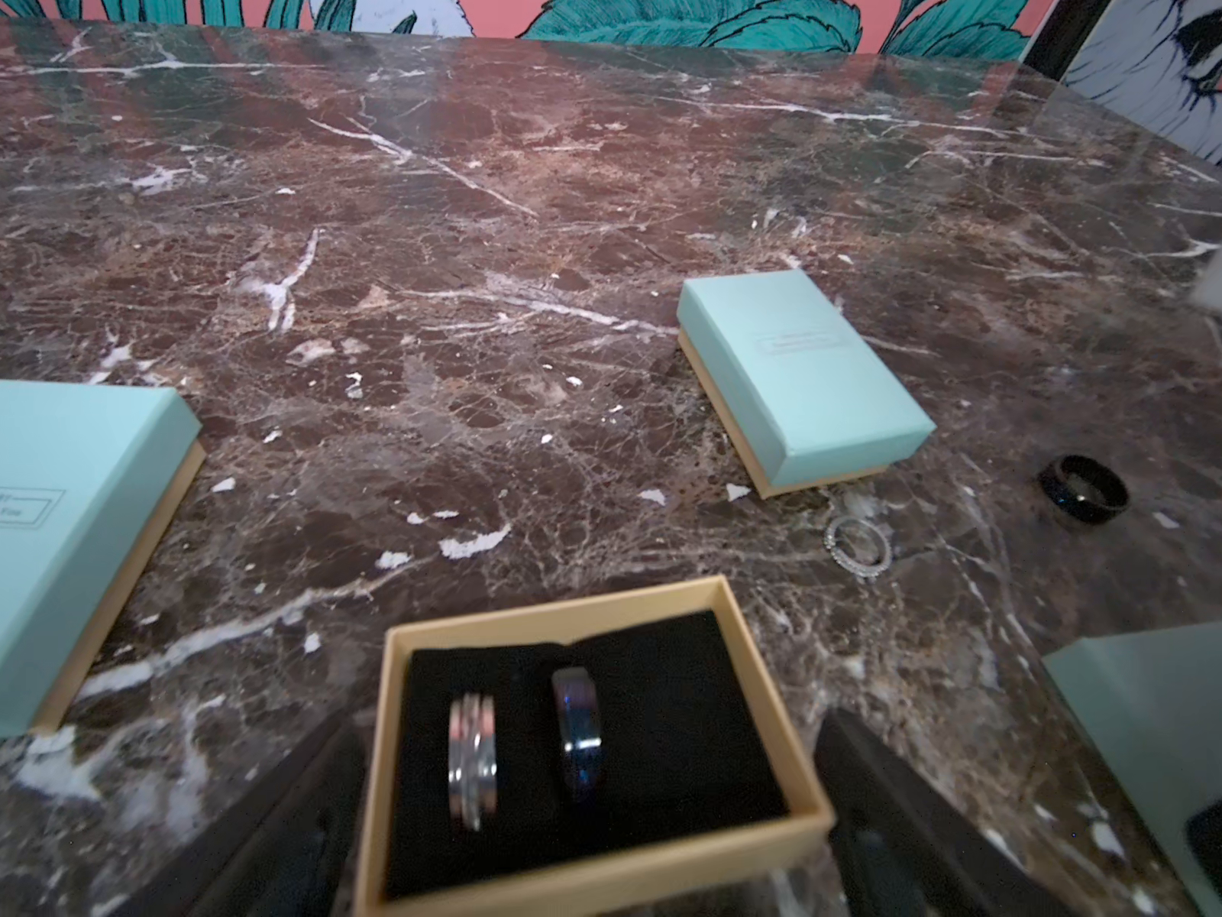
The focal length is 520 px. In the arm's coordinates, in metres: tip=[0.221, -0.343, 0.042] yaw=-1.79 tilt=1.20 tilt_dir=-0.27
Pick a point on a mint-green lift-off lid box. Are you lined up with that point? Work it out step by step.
Mint-green lift-off lid box: pixel (8, 513)
Going straight down, the gripper lands at: (583, 736)
Gap right in the image ~ -0.130 m
Gap up in the image ~ 0.041 m
Image right, in the arm's axes = (cos(yaw), sin(yaw)) = (cos(-1.79), sin(-1.79)) = (-0.217, -0.976)
Image up, in the arm's axes = (-sin(yaw), cos(yaw)) = (0.976, -0.217)
Move = gap right * image right + gap up * image up = -0.130 * (-0.217, -0.976) + 0.041 * (0.976, -0.217) = (0.068, 0.118) m
Goal = tip + move = (0.221, -0.343) + (0.068, 0.118) = (0.289, -0.225) m
Distance to move = sqrt(0.068**2 + 0.118**2) = 0.136 m
Lined up (within 0.02 m)? 0.136 >= 0.02, so no
